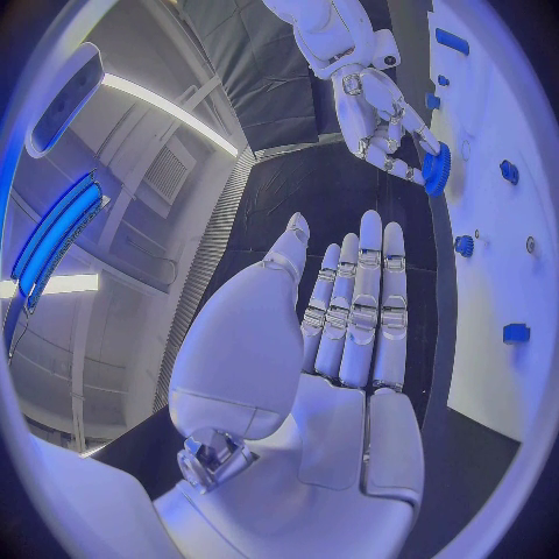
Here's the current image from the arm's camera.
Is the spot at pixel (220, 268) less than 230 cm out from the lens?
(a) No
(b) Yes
b
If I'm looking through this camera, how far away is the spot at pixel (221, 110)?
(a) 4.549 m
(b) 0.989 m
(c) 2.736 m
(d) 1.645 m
d
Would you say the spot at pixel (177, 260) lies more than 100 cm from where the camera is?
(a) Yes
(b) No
a
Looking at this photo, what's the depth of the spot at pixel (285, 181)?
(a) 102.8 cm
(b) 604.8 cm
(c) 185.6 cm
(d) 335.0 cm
a
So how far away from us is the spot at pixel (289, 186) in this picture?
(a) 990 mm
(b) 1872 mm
a
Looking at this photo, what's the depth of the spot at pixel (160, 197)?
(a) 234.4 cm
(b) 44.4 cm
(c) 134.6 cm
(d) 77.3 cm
c
